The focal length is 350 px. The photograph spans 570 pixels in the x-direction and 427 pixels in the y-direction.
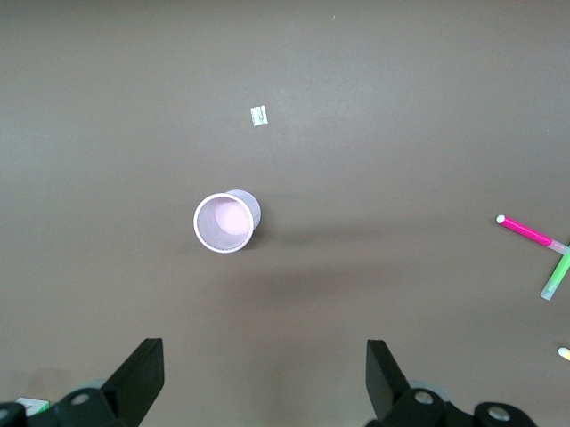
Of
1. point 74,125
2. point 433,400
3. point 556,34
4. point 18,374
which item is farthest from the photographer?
point 18,374

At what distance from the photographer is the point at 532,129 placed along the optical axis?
0.550 metres

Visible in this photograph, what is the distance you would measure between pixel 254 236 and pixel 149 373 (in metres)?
0.476

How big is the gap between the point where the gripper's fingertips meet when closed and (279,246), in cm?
44.8

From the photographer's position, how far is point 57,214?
2.067 feet

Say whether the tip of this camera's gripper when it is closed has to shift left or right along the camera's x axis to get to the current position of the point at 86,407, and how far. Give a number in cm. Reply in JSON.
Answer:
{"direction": "left", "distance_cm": 4.8}

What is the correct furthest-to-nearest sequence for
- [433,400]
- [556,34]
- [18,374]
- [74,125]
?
[18,374]
[74,125]
[556,34]
[433,400]

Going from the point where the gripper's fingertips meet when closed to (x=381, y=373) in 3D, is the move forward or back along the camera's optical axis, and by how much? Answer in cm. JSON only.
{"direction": "back", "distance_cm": 4.2}

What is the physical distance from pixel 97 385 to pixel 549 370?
859 millimetres

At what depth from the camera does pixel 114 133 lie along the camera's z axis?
597 millimetres

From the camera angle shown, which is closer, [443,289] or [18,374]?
[443,289]

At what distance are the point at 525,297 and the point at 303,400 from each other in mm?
444

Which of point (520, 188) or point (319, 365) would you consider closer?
point (520, 188)

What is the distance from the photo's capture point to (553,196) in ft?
1.854

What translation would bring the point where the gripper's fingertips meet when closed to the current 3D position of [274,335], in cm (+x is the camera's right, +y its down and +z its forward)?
(-1.4, 15.9, 47.8)

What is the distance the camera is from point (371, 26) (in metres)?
0.540

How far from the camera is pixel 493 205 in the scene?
1.884 ft

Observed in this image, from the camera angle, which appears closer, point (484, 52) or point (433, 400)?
point (433, 400)

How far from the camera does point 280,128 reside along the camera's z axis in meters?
0.576

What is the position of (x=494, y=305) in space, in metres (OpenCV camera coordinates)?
(0.365, 0.156, 0.604)

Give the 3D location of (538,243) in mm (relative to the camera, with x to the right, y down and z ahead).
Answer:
(425, 44, 580)

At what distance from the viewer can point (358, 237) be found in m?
0.599

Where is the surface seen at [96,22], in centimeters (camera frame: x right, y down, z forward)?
(-31.7, -32.3, 56.7)

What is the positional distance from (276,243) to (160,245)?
21.2 centimetres

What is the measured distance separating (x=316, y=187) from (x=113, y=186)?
0.361 meters

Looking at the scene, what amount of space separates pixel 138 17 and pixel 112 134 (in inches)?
7.77

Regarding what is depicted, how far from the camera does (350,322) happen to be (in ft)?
2.057
